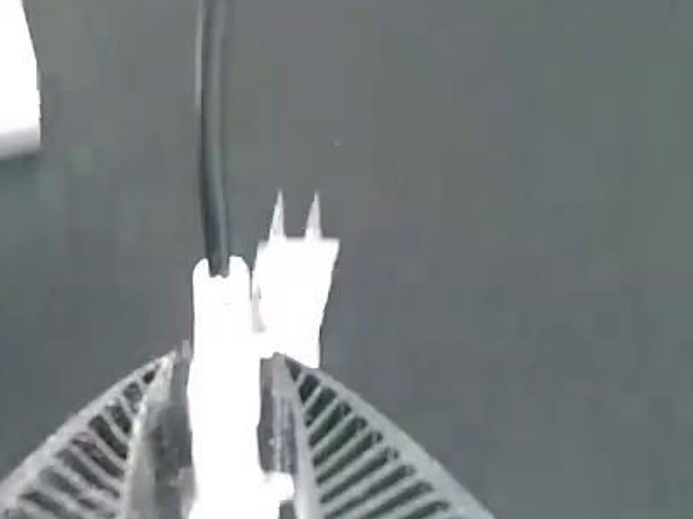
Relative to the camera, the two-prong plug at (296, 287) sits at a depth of 24.5 cm.
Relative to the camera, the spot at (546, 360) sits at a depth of 27.4 cm.
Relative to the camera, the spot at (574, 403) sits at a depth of 27.2 cm.
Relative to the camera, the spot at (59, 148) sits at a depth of 23.6 cm.
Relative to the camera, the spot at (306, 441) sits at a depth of 10.8 cm.
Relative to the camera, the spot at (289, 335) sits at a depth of 23.9 cm.
